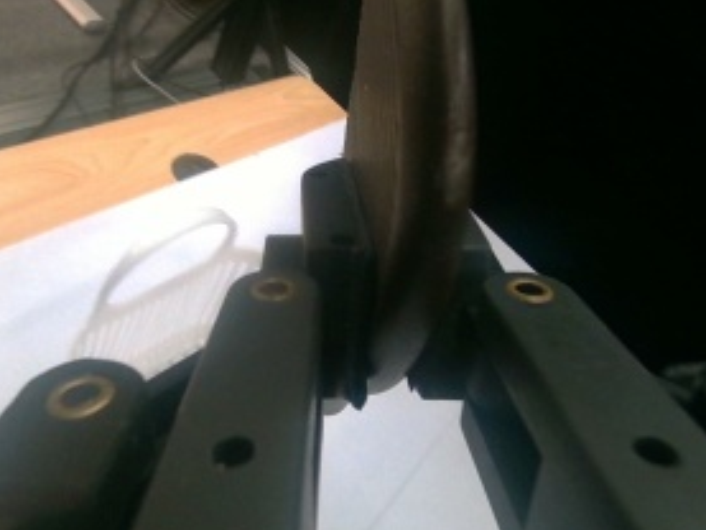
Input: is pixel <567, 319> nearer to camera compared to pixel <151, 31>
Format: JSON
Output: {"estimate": true}
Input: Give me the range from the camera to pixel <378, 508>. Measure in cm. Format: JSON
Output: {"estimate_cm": 37.4}
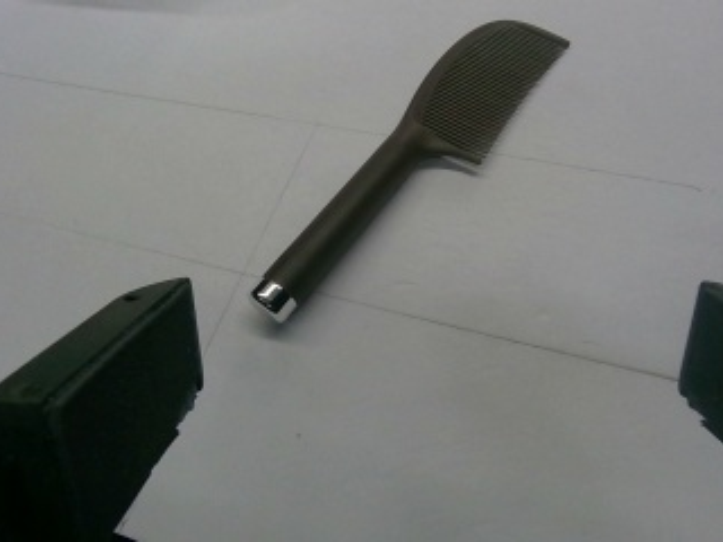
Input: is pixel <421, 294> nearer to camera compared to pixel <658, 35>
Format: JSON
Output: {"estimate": true}
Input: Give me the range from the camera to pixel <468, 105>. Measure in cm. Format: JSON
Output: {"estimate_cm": 24.4}
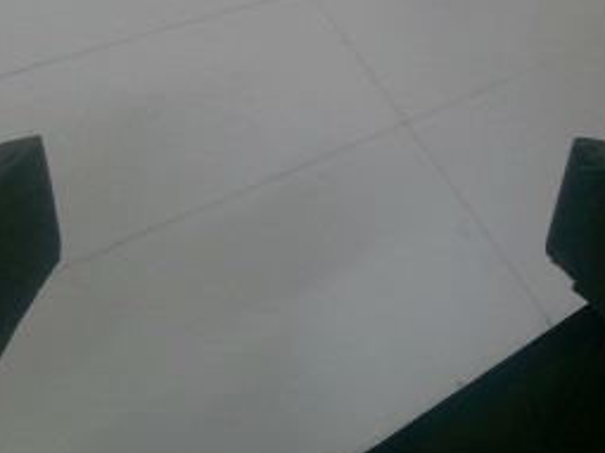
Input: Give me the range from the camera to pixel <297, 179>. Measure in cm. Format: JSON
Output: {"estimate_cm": 21.9}
